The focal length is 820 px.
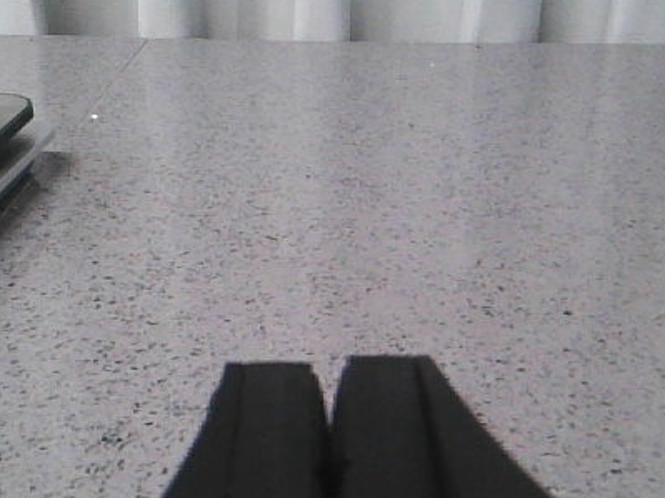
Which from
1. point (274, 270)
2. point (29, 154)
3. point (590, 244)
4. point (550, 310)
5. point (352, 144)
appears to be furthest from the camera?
point (352, 144)

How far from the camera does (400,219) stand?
38.1 centimetres

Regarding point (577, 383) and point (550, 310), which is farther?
point (550, 310)

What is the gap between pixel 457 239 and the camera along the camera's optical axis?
1.197 ft

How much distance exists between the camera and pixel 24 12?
0.666 metres

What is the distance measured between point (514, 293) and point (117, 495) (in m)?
0.169

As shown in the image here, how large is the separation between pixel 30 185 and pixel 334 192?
151 millimetres

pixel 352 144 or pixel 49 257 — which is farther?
pixel 352 144

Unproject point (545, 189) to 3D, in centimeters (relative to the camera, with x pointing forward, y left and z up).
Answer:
(41.5, -10.7, 3.0)

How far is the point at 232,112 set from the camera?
510mm

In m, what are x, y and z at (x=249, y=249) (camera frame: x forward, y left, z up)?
(0.351, 0.036, 0.000)

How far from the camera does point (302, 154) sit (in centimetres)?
45.0

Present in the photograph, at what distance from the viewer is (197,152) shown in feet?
1.472

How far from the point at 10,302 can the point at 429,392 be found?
0.818 ft

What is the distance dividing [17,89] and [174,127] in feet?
0.447

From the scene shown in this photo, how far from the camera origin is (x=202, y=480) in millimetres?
82

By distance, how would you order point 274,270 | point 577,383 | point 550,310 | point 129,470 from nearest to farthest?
point 129,470 → point 577,383 → point 550,310 → point 274,270

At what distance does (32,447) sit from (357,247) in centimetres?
16.1

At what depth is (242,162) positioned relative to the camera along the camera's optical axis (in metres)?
0.438

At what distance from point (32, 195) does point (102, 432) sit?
0.596 ft

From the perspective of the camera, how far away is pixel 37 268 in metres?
0.332

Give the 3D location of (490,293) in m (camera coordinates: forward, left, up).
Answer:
(0.324, -0.062, -0.017)

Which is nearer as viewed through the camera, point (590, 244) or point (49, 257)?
point (49, 257)
